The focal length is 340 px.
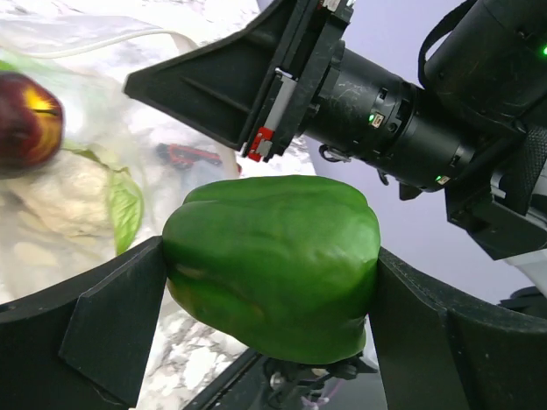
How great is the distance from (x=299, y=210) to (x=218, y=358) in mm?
427

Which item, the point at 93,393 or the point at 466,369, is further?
the point at 93,393

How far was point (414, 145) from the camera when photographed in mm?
199

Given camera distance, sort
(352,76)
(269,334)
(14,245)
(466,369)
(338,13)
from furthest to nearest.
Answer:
(14,245), (352,76), (338,13), (269,334), (466,369)

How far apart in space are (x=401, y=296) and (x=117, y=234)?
0.27 metres

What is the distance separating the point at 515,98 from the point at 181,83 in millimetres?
179

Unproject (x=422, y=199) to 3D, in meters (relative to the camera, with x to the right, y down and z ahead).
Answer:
(0.321, -0.012, 0.732)

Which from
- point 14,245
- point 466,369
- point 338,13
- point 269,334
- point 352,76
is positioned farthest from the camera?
point 14,245

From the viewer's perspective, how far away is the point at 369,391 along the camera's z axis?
75.9 centimetres

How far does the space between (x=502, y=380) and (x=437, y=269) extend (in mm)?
781

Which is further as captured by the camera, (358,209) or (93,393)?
(358,209)

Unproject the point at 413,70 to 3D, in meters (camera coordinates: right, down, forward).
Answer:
(0.279, -0.269, 0.678)

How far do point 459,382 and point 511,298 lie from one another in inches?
16.21

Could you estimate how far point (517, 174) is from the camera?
0.639ft

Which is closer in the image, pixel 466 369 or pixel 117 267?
pixel 466 369

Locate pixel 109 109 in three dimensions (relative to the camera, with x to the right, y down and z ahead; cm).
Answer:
(-21.1, -12.4, 44.2)

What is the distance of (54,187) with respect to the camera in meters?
0.28

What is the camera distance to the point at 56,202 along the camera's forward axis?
11.57 inches

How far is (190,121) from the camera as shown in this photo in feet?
0.69

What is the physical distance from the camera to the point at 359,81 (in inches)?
7.50

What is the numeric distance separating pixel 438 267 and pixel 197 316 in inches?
29.03

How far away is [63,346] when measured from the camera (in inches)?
2.97

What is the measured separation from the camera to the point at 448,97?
177 mm
